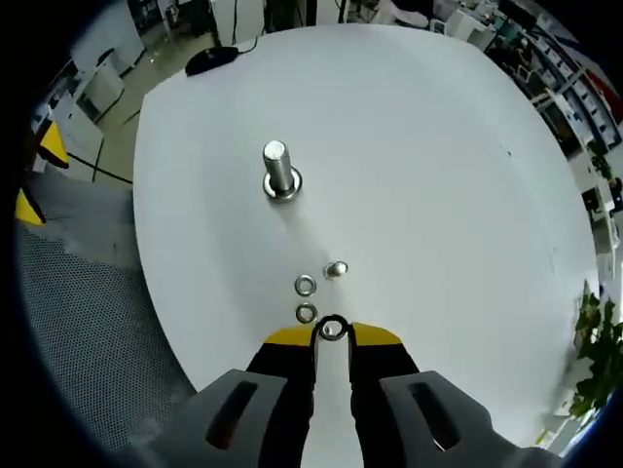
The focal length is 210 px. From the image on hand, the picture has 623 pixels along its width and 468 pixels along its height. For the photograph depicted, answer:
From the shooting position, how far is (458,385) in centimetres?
16.1

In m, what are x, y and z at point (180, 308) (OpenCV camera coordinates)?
(-0.150, 0.077, 0.164)

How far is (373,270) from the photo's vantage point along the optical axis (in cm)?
18.8

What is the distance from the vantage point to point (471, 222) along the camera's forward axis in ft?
0.68

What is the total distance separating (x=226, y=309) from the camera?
0.17 m

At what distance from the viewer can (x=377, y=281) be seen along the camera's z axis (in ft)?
0.61

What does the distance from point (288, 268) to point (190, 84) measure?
376 millimetres

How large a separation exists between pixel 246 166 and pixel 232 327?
6.51 inches

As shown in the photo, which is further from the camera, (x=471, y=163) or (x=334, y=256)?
(x=471, y=163)

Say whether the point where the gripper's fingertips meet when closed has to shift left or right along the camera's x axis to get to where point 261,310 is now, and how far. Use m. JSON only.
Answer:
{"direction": "left", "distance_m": 0.069}

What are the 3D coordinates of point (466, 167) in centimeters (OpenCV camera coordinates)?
(19.8, -9.3, 22.7)

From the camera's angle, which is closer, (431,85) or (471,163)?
(471,163)

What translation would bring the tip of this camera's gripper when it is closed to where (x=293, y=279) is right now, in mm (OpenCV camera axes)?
(-40, -15, 54)

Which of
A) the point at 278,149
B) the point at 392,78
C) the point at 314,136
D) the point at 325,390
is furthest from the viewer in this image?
the point at 392,78

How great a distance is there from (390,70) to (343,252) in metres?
0.33

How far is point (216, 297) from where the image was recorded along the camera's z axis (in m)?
0.17

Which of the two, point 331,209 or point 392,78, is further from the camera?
point 392,78

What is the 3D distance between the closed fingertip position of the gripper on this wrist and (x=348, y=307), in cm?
5.3

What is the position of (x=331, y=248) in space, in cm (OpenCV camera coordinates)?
(0.6, 1.3, 19.0)

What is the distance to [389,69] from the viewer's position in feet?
0.87

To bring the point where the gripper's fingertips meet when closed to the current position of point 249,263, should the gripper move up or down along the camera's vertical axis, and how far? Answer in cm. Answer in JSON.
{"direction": "up", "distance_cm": 2.8}

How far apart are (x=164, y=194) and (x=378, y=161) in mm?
258

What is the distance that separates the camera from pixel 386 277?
187 millimetres

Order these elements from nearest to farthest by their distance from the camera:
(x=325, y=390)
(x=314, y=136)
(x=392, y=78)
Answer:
(x=325, y=390) < (x=314, y=136) < (x=392, y=78)

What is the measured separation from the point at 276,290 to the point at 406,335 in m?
0.13

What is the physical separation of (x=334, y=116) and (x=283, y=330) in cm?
23.7

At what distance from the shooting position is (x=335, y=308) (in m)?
0.18
